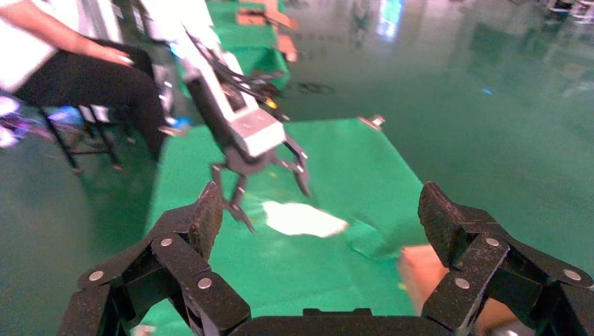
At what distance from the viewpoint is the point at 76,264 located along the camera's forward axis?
127.1 cm

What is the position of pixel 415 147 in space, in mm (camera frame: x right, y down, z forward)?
(724, -150, 1905)

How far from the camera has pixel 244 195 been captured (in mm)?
657

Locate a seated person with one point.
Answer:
(84, 63)

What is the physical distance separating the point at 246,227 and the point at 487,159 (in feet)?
5.858

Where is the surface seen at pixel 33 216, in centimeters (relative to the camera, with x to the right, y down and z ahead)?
(-125.6, 21.5, 143.3)

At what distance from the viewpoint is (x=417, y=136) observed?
1998mm

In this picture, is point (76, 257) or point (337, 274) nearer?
point (337, 274)

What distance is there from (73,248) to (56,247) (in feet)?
0.234

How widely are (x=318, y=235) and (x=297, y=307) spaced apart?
15.0 centimetres

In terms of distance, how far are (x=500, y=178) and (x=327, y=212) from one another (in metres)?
1.543

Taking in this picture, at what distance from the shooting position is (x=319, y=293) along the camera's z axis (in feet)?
1.615

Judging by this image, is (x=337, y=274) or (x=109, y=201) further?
(x=109, y=201)

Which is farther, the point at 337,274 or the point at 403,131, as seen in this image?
the point at 403,131

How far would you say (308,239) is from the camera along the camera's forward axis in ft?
1.896

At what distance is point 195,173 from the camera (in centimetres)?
70.3

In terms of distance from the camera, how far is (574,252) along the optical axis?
136.2 centimetres

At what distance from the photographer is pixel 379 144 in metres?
0.849
